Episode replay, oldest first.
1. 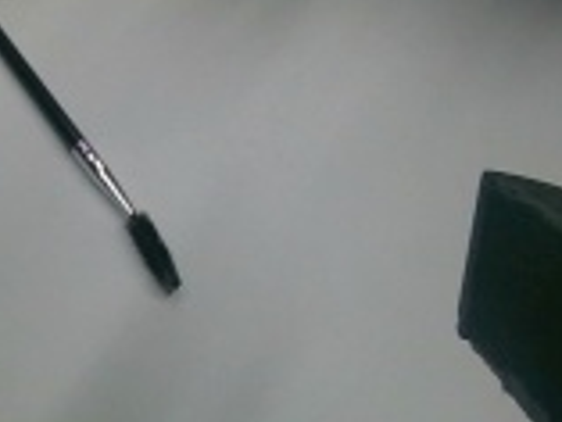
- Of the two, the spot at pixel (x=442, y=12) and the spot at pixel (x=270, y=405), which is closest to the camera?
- the spot at pixel (x=270, y=405)
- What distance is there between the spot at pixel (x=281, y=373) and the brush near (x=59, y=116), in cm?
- approximately 10.5 cm
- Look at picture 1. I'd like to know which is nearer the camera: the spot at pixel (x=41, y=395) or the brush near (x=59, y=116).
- the spot at pixel (x=41, y=395)
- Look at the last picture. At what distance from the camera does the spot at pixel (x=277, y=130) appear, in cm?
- approximately 26.8 cm
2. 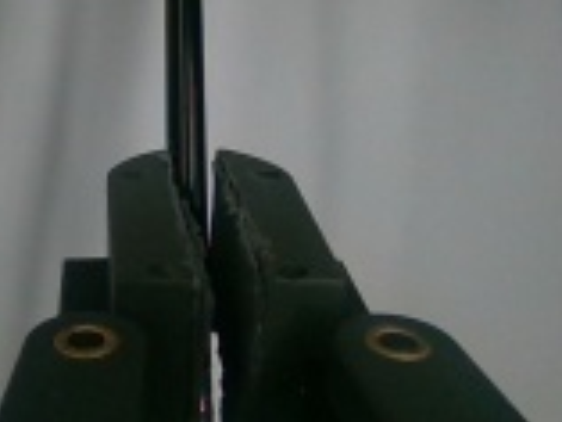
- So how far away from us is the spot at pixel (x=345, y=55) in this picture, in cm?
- approximately 22.2 cm
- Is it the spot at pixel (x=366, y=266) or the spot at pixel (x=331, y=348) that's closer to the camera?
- the spot at pixel (x=331, y=348)
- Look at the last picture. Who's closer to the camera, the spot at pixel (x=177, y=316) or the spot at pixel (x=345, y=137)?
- the spot at pixel (x=177, y=316)
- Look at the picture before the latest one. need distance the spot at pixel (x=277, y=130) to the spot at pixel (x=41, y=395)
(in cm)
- approximately 12.0 cm
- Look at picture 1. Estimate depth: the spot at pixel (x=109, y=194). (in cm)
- approximately 23.5 cm
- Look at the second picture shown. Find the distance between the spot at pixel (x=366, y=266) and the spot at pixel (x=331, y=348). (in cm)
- approximately 13.4 cm
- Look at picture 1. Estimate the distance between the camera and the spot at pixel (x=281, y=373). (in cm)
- approximately 22.1 cm
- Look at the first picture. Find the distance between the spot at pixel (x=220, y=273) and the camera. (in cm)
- approximately 23.2 cm
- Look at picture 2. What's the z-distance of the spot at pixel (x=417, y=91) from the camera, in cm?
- approximately 22.3 cm
